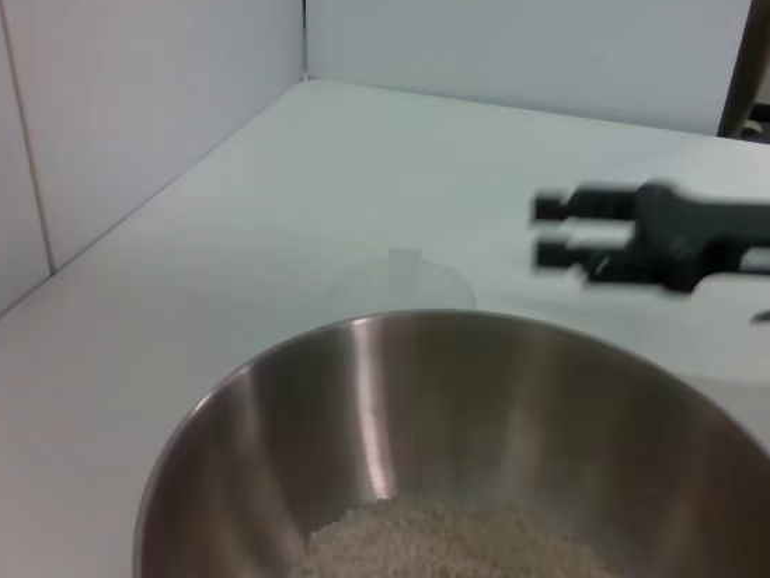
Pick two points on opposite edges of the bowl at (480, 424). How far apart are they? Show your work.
Actual span ≈ 21.9 cm
Opposite edges: (167, 444), (759, 444)
Span in pixels = 759 − 167 = 592 px
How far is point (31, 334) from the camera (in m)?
0.50
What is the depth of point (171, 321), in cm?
51.4
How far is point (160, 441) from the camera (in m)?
0.43
